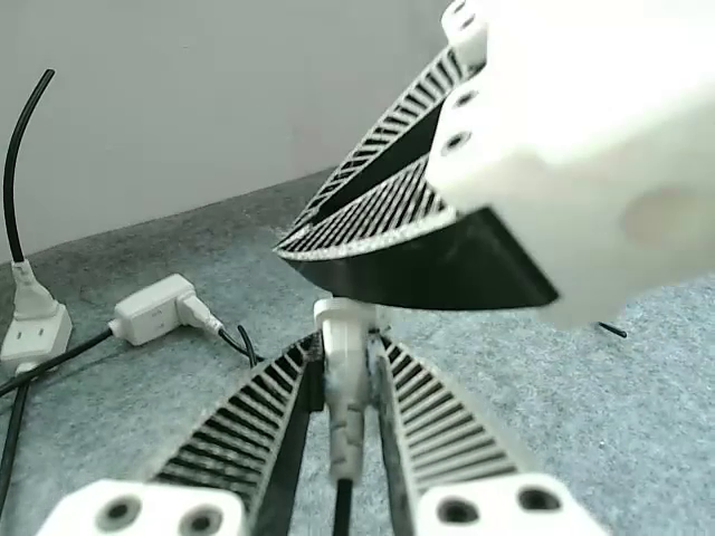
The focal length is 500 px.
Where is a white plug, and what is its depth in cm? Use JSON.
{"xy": [164, 306], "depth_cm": 33.2}
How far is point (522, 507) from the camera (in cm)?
7.3
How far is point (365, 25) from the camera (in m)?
0.576
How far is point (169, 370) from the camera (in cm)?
31.0
